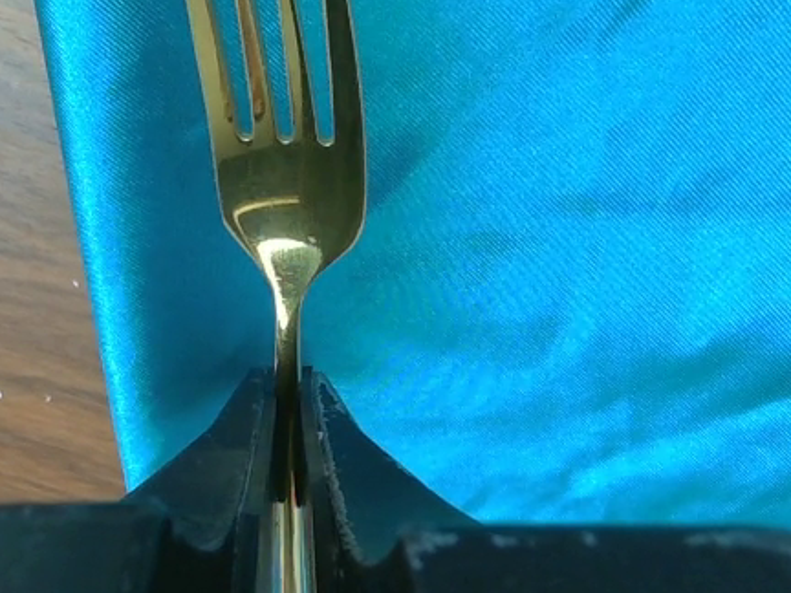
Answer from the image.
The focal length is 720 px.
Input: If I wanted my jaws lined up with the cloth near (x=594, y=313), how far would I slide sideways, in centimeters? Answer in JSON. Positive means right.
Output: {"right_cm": 6.1}
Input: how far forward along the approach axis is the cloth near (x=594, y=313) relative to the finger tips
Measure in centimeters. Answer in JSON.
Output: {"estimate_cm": 0.8}
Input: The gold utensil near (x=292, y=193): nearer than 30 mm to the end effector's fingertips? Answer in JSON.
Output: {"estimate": false}
